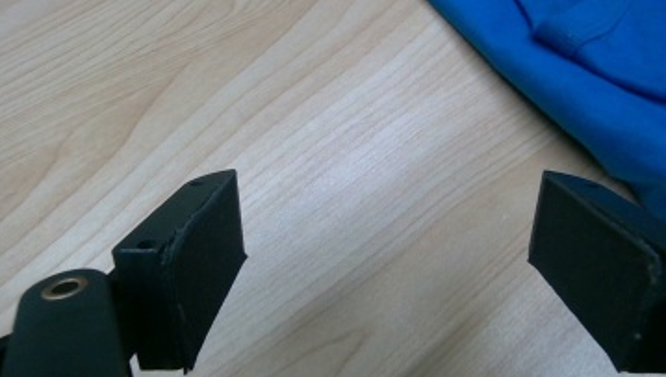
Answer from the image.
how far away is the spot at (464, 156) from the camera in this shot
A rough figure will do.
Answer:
14 centimeters or so.
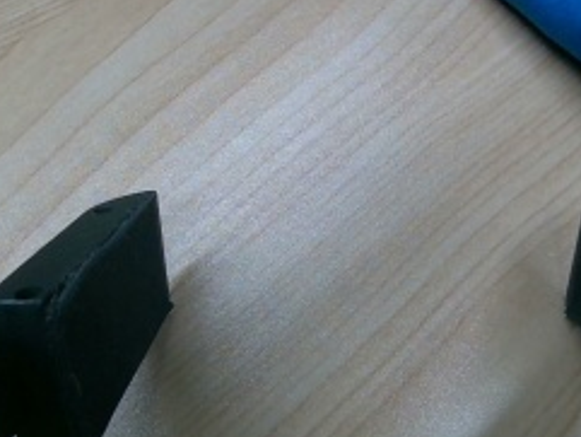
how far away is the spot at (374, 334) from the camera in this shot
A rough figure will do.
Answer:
10 centimeters or so.
